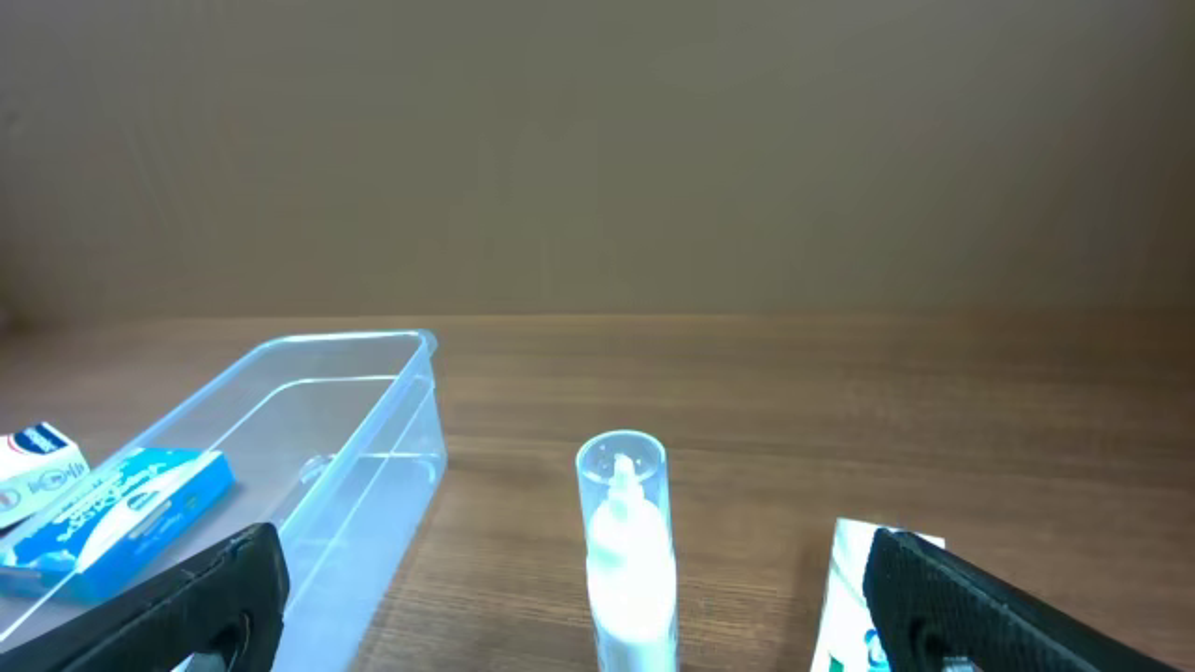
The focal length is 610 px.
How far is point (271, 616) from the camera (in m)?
0.09
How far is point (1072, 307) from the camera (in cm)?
53.2
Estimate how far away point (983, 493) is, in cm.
34.7
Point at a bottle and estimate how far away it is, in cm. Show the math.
Location: (620, 456)
Edge pixels: (586, 556), (672, 548)
Size in pixels = sqrt((672 - 586)^2 + (556 - 548)^2) = 86 px
Actual size ≈ 2.8 cm
Distance from the camera = focal length * actual size / size in pixels = 610 * 2.8 / 86 = 19.9 cm
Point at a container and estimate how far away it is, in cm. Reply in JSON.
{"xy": [318, 413], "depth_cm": 43.0}
